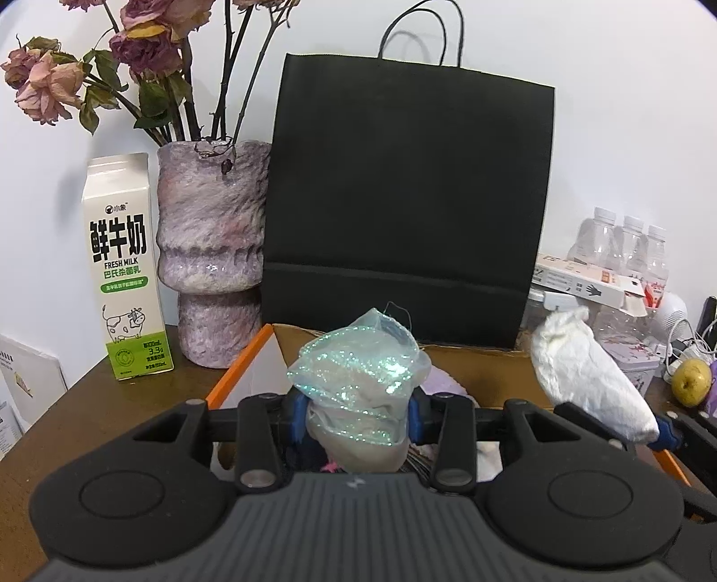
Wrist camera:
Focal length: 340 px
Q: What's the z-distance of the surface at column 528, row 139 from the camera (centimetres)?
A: around 24.1 cm
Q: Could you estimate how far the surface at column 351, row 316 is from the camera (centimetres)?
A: around 31.1 cm
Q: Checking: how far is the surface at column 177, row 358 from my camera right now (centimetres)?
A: around 35.0 cm
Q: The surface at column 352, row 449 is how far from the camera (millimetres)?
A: around 116 mm
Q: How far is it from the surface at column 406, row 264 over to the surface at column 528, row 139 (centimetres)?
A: around 16.1 cm
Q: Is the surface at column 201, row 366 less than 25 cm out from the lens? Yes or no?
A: no
